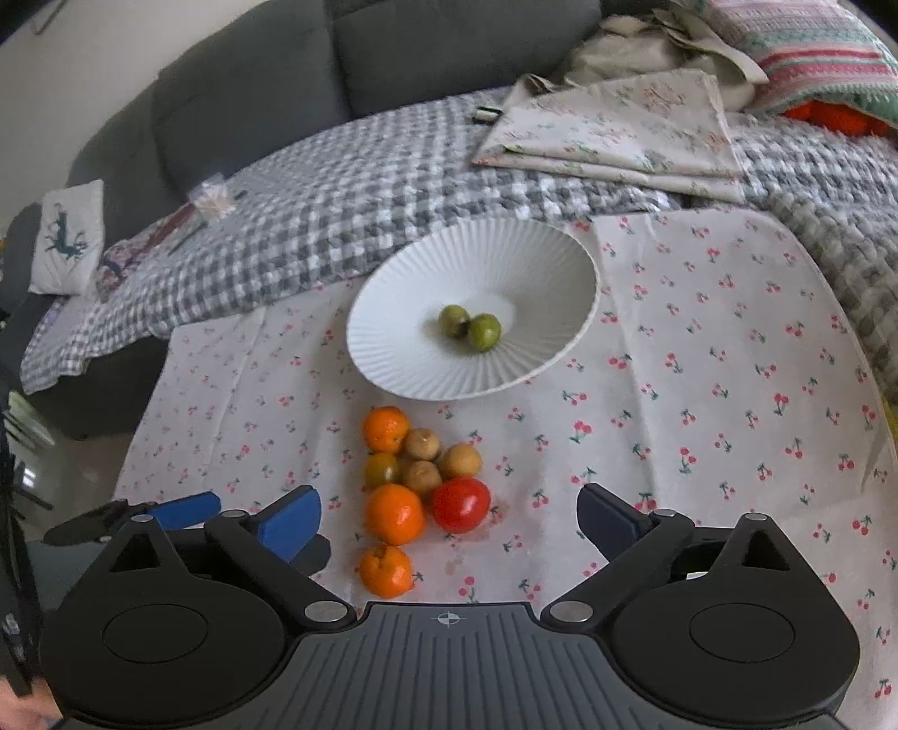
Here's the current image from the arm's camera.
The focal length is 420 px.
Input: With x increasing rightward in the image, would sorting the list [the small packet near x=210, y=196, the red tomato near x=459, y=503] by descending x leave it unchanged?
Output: No.
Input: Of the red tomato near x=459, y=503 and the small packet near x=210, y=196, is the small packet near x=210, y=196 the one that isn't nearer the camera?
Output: Yes.
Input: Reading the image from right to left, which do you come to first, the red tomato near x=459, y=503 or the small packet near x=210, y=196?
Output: The red tomato.
